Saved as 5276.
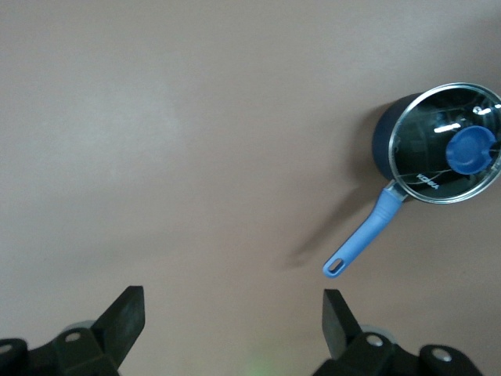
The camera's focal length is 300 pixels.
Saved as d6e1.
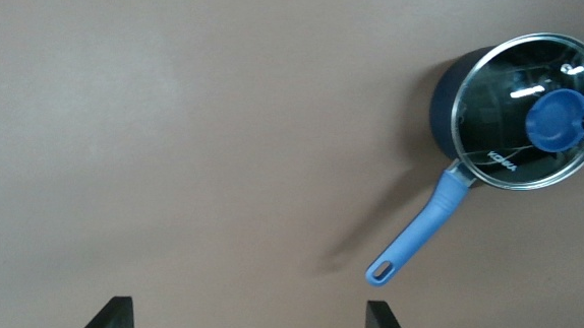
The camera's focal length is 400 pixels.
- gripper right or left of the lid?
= left
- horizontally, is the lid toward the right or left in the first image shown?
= right
